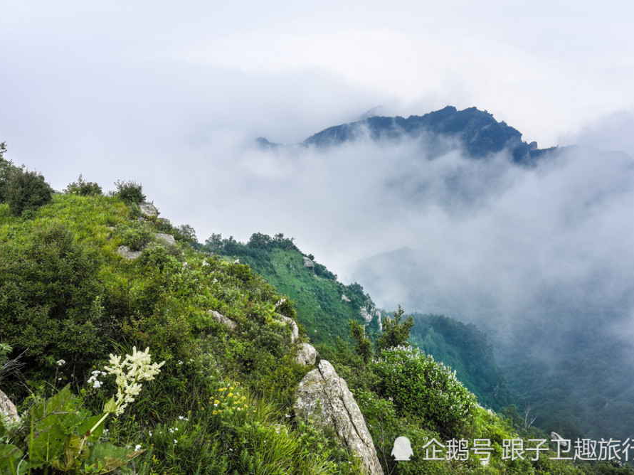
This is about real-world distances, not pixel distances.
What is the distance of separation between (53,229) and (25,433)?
196 inches

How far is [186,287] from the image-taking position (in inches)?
394

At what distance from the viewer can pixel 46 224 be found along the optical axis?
1126 cm

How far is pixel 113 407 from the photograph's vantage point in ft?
7.66

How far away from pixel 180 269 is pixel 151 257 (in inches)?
43.6

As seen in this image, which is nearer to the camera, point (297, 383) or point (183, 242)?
point (297, 383)

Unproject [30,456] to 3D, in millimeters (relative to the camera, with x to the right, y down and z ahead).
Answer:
(-2045, 1569, 1969)

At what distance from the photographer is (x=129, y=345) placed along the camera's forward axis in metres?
5.19

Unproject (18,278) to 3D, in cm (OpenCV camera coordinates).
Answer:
(-504, 70, 466)

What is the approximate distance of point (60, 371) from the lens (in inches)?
177

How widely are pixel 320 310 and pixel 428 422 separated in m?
62.9

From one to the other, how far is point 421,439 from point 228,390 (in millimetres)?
6246

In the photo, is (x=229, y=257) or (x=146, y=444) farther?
(x=229, y=257)

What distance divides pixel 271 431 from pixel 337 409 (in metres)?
3.16

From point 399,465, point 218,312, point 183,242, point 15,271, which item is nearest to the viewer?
point 15,271

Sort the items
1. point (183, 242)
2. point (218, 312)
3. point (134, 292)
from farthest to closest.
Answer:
point (183, 242) → point (218, 312) → point (134, 292)

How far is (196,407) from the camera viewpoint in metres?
4.88

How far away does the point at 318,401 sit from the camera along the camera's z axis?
7.22 meters

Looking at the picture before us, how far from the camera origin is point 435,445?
867cm

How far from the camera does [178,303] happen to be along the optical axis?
850 cm

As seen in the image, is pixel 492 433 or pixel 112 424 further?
pixel 492 433

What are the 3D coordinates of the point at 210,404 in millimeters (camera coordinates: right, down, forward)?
(-1806, 2811, 4765)

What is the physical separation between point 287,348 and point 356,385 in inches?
142
